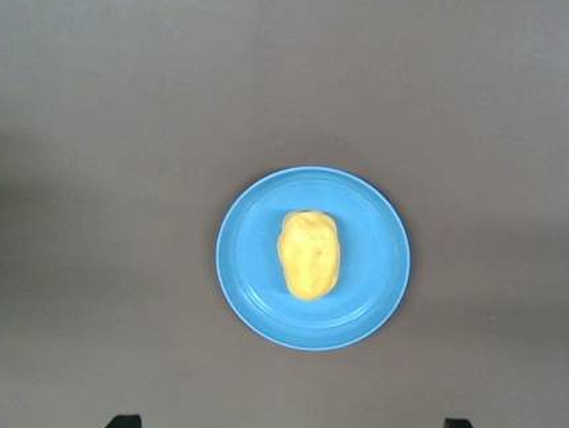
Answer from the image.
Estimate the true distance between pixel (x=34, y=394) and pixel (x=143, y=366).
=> Roughly 5.7 inches.
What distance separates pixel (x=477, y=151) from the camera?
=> Roughly 19.5 inches.
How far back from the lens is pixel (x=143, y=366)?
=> Roughly 23.7 inches.
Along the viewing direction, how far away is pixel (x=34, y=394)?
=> Roughly 24.8 inches.
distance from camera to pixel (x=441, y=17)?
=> Roughly 18.5 inches.
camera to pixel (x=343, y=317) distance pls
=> Roughly 21.8 inches.
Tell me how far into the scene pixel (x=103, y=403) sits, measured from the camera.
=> Roughly 24.5 inches.
